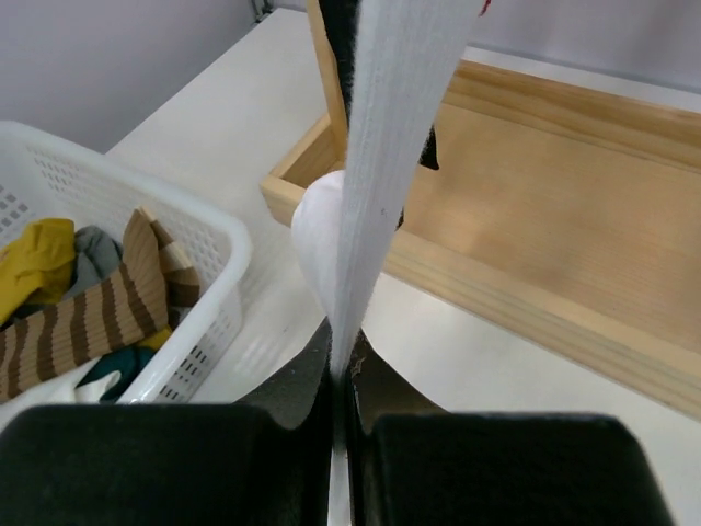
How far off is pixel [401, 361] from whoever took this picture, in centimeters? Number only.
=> 32.9
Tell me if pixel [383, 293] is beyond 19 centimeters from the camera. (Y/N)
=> Y.
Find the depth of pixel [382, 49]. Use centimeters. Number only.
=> 6.8
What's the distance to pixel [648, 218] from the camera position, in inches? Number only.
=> 14.2
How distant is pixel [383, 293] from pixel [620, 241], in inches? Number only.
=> 7.9
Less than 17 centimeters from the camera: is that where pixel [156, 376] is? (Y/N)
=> N.
